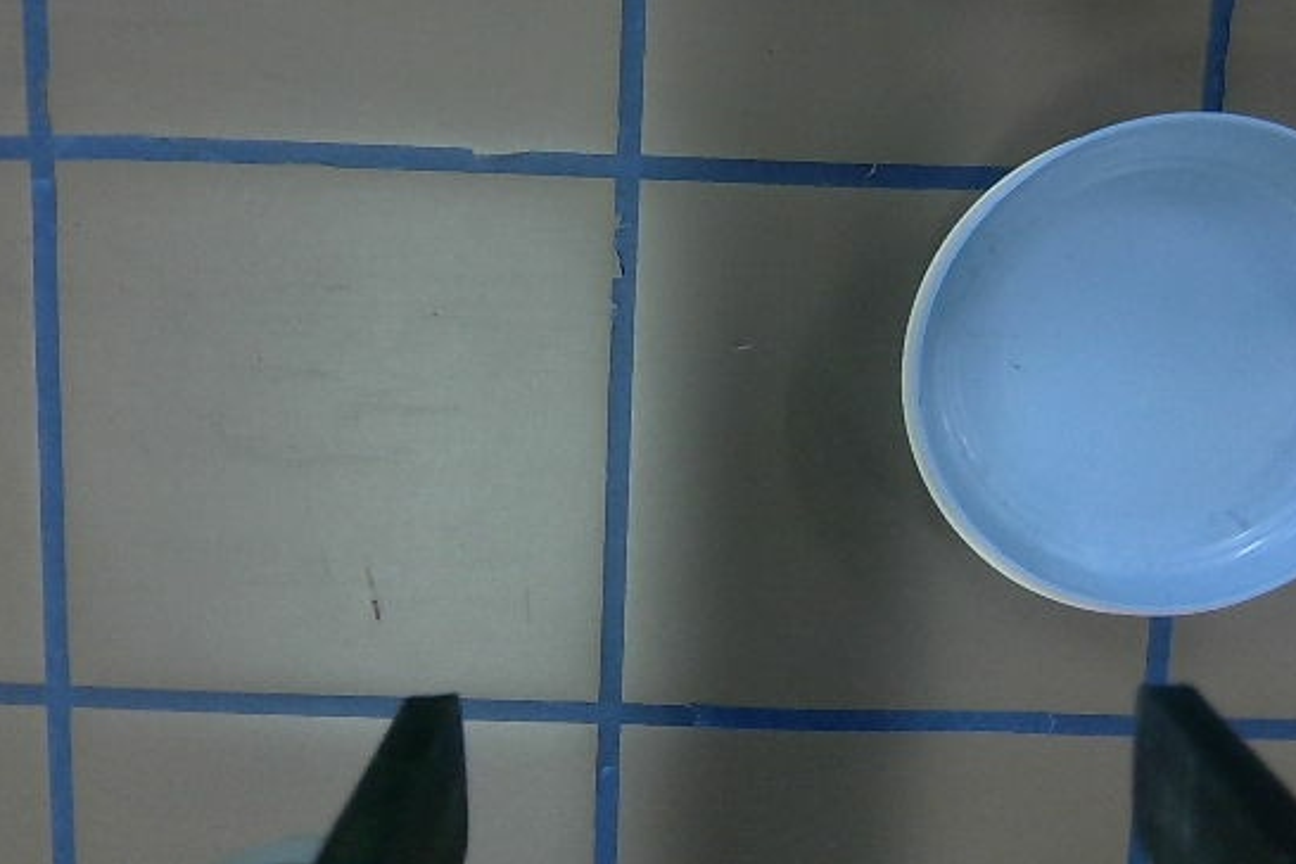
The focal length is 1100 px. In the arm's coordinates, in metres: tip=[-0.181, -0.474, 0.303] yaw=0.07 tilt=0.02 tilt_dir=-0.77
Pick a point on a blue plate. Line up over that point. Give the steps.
Blue plate: at (1171, 369)
Going straight down, the gripper lands at: (727, 366)
Gap right in the picture ≈ 0.191 m
Gap up in the picture ≈ -0.003 m
Picture right, in the arm's axes = (cos(yaw), sin(yaw)) = (cos(0.07), sin(0.07)) = (0.998, 0.070)
Picture up, in the arm's axes = (-sin(yaw), cos(yaw)) = (-0.070, 0.998)
Move = gap right · picture right + gap up · picture up = 0.191 · (0.998, 0.070) + (-0.003) · (-0.070, 0.998) = (0.191, 0.010) m
Goal = tip + move = (-0.181, -0.474) + (0.191, 0.010) = (0.010, -0.464) m
Length of the move = √(0.191² + 0.010²) = 0.191 m
Lined up to begin with (within 0.02 m)? 0.191 ≥ 0.02, so no
